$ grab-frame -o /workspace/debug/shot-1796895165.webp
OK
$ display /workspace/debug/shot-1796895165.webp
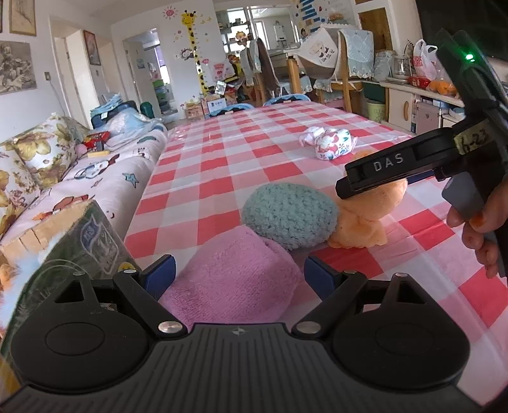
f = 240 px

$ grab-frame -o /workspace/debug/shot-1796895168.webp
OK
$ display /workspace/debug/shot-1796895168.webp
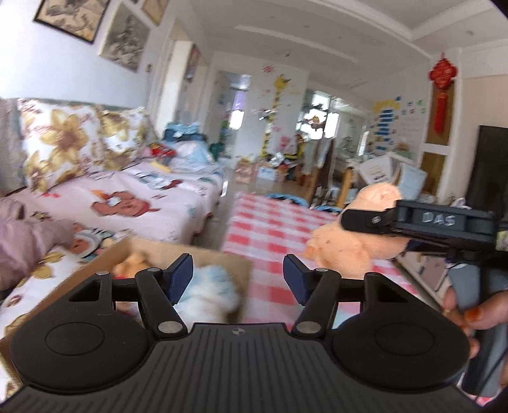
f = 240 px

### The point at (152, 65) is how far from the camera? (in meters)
The point at (152, 65) sits about 1.806 m away.

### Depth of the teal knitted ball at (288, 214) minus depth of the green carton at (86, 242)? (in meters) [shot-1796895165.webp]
Just about 0.049 m.

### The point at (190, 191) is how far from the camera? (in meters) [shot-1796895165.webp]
It's roughly 0.371 m from the lens.

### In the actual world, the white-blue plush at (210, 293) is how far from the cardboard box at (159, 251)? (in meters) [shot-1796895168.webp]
My estimate is 0.110 m.

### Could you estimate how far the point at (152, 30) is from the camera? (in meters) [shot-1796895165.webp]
It's roughly 3.153 m from the lens.

